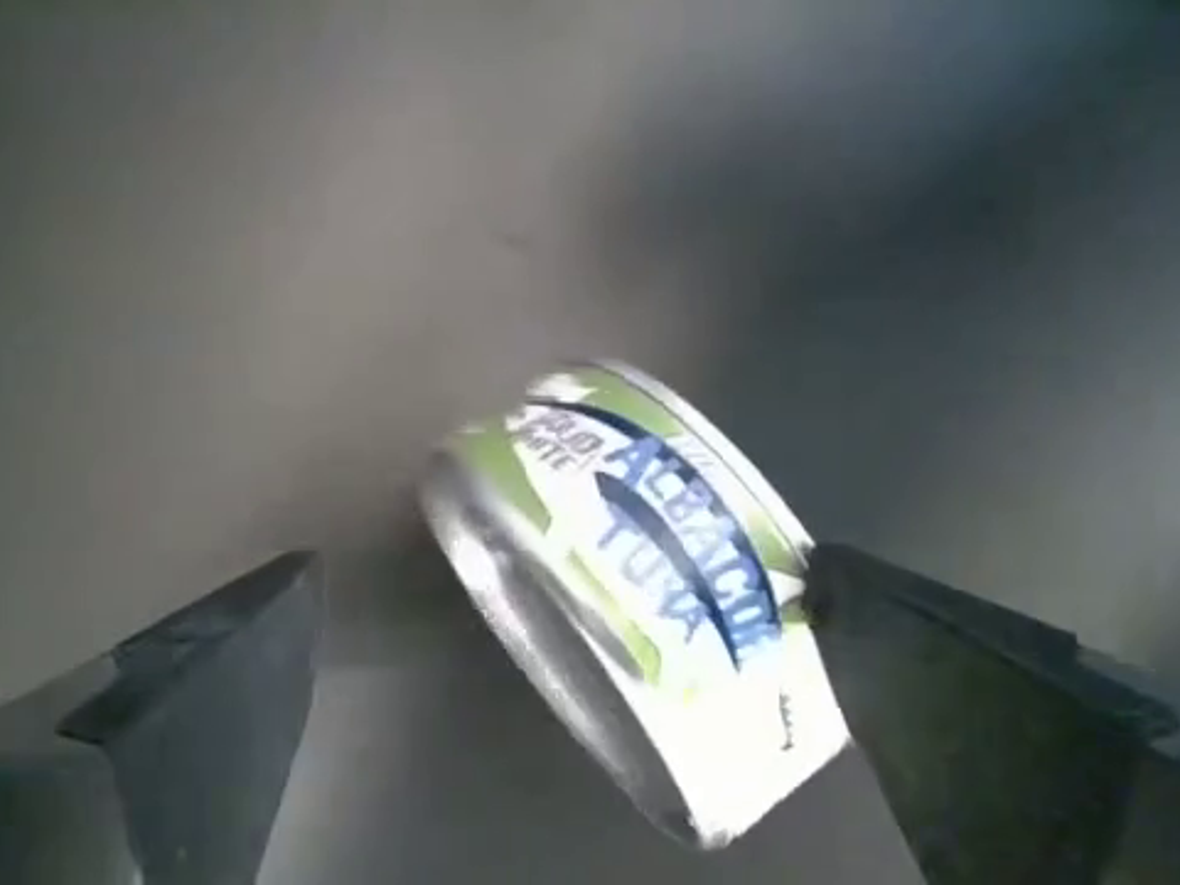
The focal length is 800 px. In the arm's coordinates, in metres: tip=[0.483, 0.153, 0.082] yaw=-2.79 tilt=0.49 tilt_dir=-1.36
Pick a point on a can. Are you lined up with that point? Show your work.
Can: pixel (647, 591)
Going straight down, the gripper lands at: (574, 577)
Offset right in the picture ≈ 0.009 m
Offset up in the picture ≈ -0.002 m
Picture right, in the arm's axes = (cos(yaw), sin(yaw)) = (cos(-2.79), sin(-2.79)) = (-0.939, -0.344)
Picture up, in the arm's axes = (-sin(yaw), cos(yaw)) = (0.344, -0.939)
Move = offset right · picture right + offset up · picture up = 0.009 · (-0.939, -0.344) + (-0.002) · (0.344, -0.939) = (-0.009, -0.001) m
Goal = tip + move = (0.483, 0.153) + (-0.009, -0.001) = (0.474, 0.152) m
Distance to move = √((-0.009)² + (-0.001)²) = 0.009 m
Lined up (within 0.02 m)? 0.009 < 0.02, so yes
